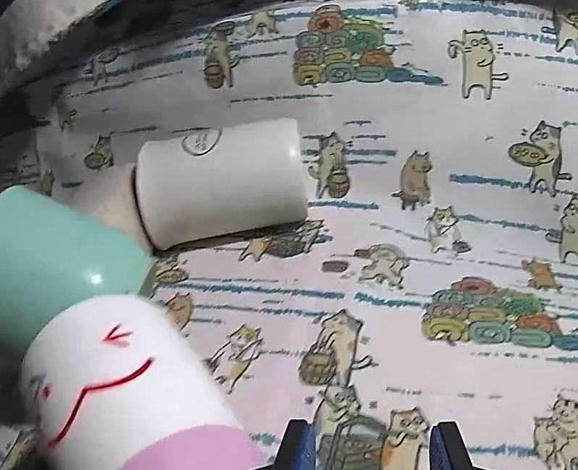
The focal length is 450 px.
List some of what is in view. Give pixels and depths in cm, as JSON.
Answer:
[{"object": "white cup", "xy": [220, 186], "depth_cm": 28.6}, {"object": "green cup", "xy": [46, 273], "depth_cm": 17.7}]

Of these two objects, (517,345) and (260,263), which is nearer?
(517,345)

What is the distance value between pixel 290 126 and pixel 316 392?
0.176 metres

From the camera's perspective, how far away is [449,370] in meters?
0.193

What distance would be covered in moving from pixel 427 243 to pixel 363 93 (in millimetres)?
119

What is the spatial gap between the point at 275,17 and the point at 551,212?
9.80 inches

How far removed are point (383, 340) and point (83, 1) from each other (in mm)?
312

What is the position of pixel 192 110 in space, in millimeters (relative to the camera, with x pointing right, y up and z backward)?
(-85, 108, -368)

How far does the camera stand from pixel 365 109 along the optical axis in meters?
0.317

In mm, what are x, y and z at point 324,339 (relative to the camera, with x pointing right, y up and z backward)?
(18, -53, -222)

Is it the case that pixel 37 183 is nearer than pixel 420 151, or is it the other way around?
pixel 420 151

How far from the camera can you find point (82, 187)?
309 millimetres

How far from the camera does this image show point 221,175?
0.285 metres

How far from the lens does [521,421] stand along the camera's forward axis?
0.522 ft

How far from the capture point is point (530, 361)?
0.186 meters

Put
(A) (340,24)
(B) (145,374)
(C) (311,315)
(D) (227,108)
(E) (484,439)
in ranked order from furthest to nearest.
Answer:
1. (D) (227,108)
2. (A) (340,24)
3. (C) (311,315)
4. (E) (484,439)
5. (B) (145,374)

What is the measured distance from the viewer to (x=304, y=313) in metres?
0.242

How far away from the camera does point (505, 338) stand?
202mm
